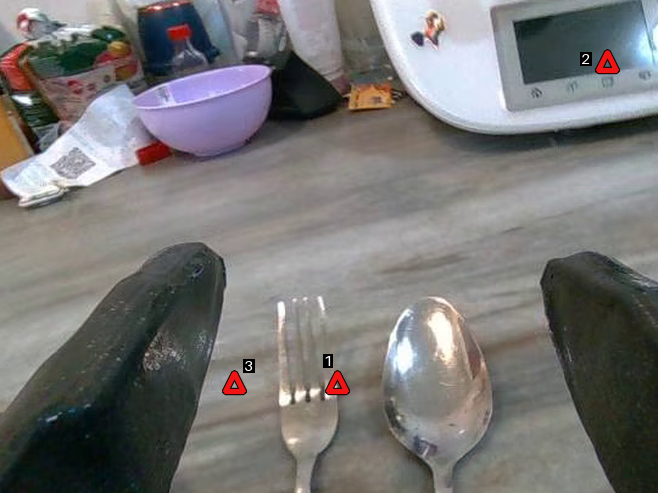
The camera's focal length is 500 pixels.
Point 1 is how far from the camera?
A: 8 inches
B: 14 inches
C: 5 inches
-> A
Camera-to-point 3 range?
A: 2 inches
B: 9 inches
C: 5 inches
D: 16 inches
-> B
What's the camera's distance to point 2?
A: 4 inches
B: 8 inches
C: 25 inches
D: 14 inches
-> D
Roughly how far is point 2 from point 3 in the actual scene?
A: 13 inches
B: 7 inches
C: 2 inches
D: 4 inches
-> A
